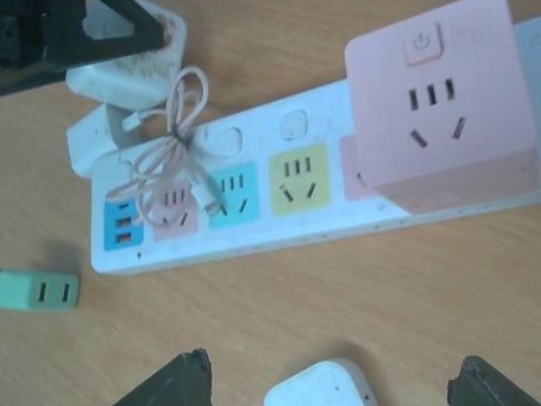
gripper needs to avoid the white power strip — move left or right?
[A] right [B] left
[A]
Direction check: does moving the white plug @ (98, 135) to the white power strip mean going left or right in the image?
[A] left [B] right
[B]
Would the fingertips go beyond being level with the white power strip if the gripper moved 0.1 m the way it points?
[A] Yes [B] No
[B]
